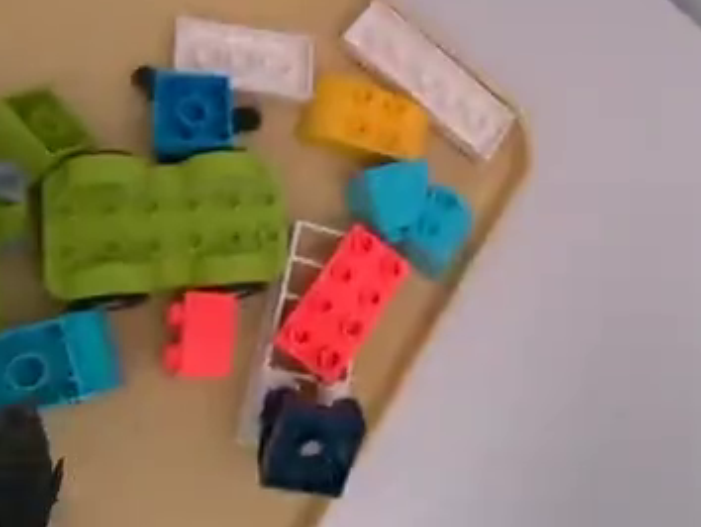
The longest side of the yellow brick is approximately 58mm.
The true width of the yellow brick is 31mm.
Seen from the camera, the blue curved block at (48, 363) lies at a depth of 286mm.
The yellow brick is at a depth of 368mm.
